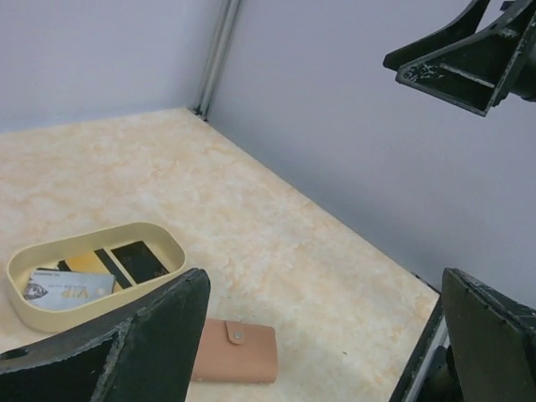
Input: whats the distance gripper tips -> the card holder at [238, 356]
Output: About 37.0 centimetres
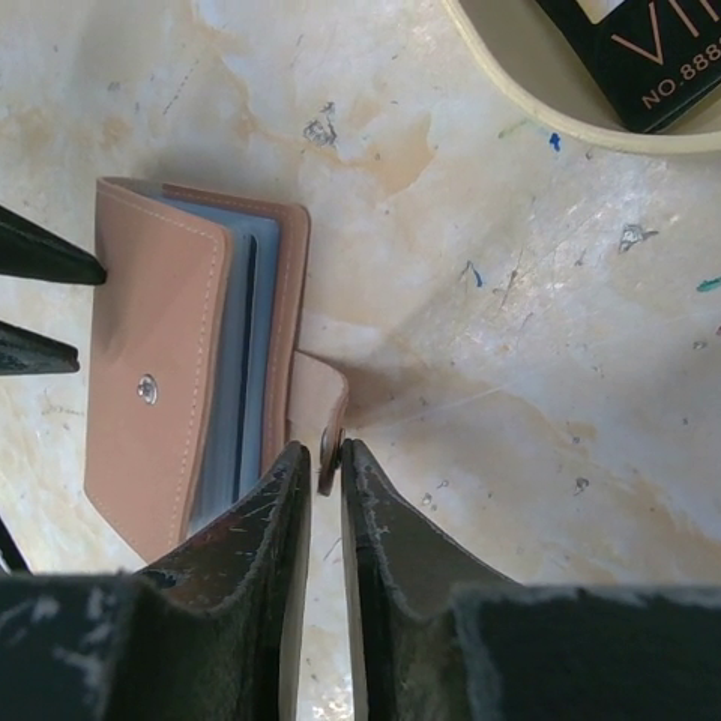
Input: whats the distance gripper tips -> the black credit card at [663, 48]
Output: About 10.3 centimetres
